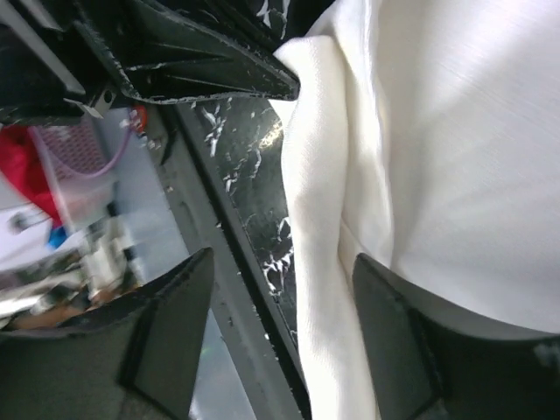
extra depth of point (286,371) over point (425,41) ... 17.9 cm
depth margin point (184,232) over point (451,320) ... 33.9 cm
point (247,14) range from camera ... 14.5 cm
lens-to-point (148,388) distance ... 8.3 cm
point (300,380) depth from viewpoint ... 29.7 cm
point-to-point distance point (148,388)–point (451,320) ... 7.3 cm
